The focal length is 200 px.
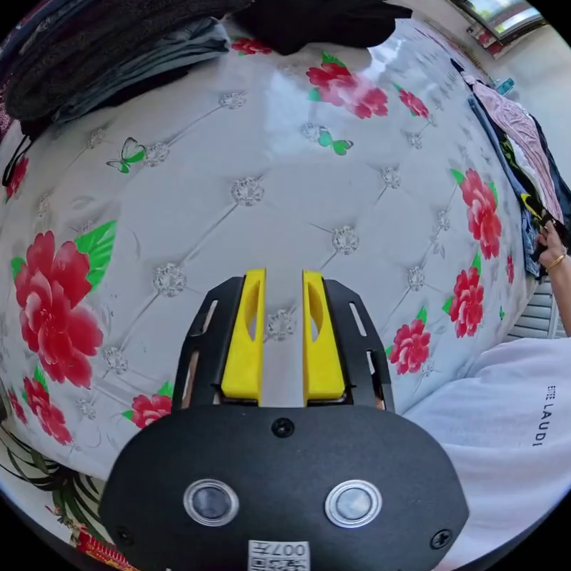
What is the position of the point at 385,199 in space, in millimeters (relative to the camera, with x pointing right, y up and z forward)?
(129, 108, 224)

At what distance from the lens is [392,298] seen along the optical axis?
9.04 inches

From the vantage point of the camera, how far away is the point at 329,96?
217 mm

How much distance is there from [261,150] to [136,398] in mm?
329

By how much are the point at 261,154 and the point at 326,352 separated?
0.743ft

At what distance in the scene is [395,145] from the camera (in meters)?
0.23

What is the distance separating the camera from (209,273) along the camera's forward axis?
197 millimetres

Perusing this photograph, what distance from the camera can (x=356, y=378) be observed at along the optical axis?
6.7cm

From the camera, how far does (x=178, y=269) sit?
190 millimetres

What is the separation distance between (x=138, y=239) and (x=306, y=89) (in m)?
0.31

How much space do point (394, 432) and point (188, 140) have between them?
298mm

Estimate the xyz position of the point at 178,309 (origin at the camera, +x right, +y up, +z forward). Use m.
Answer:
(-0.110, -0.026, 0.190)

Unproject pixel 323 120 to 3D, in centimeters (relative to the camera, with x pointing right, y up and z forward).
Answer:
(5.3, 22.8, 21.9)

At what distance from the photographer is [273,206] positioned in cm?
20.7

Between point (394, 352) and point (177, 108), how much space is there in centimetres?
43.5

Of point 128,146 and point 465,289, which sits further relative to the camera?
point 465,289

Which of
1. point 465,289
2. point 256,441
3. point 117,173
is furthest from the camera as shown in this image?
point 465,289

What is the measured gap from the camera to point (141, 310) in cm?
18.0

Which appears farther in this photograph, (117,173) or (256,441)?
(117,173)

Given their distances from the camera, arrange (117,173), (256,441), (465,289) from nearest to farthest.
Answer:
1. (256,441)
2. (117,173)
3. (465,289)

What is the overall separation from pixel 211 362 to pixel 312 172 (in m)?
0.22

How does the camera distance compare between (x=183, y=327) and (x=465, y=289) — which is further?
(x=465, y=289)

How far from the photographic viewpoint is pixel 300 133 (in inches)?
8.40
